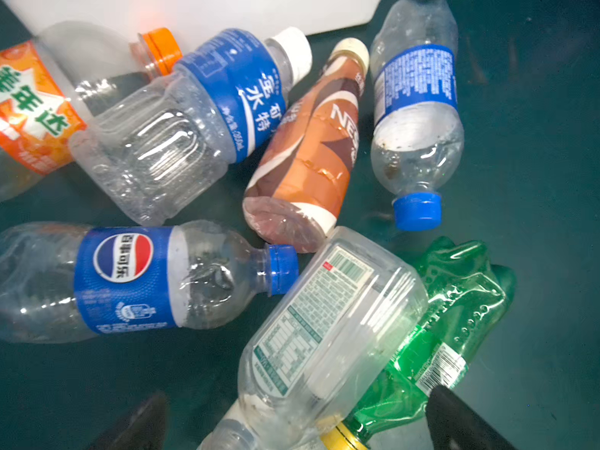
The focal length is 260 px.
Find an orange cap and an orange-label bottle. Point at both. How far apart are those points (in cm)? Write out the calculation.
Orange cap: pixel (160, 42), depth ≈ 15.8 cm
Orange-label bottle: pixel (7, 91), depth ≈ 12.7 cm
Gap across the image ≈ 7.5 cm
Depth gap = 15.8 - 12.7 = 3.1 cm
Straight-line distance = sqrt(gap across the image^2 + depth gap^2) = sqrt(7.5^2 + 3.1^2) = 8.1 cm
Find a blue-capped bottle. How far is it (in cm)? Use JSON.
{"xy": [73, 282], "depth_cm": 11.8}
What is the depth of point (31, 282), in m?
0.116
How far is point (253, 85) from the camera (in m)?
0.148
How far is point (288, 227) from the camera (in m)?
0.150
